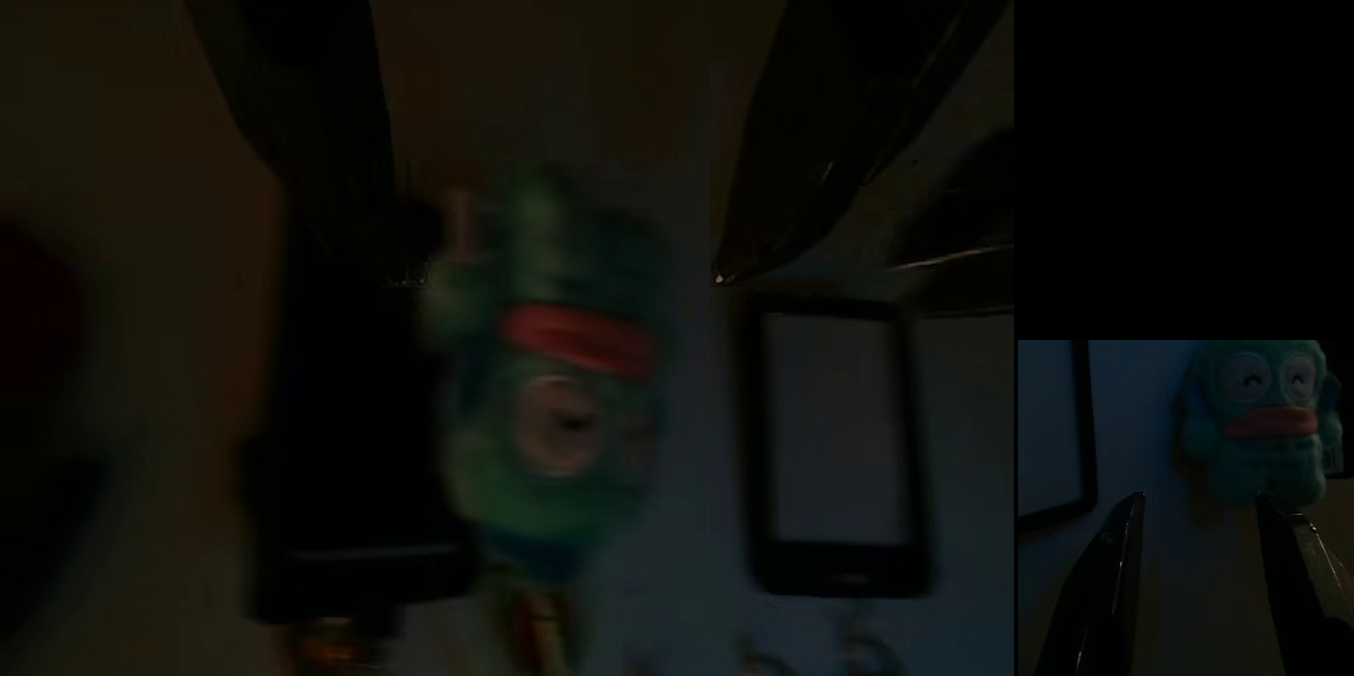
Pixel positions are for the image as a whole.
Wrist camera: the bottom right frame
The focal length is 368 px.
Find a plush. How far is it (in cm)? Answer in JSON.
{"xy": [1261, 422], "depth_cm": 17.4}
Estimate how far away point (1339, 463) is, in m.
0.21
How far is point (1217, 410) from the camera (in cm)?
17.8
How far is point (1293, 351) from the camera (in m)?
0.17
